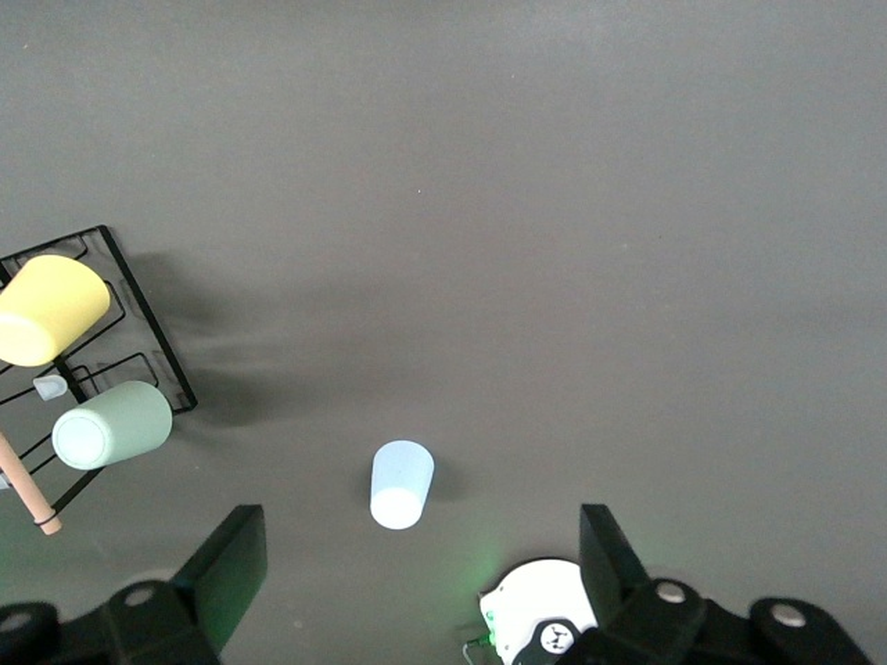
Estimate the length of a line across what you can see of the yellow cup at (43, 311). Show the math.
Physical span ≈ 7.0 cm
Edge pixels: (14, 279), (71, 341)
Span in pixels = √((71 − 14)² + (341 − 279)²) = 84 px
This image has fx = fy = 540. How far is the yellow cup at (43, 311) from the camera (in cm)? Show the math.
Depth = focal length × physical span ÷ span in pixels = 540 × 7.0 ÷ 84 = 45.0 cm
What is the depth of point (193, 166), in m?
0.538
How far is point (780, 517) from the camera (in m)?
0.702
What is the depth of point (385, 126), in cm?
52.1
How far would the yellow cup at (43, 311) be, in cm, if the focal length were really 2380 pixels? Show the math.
Depth = focal length × physical span ÷ span in pixels = 2380 × 7.0 ÷ 84 = 198.3 cm
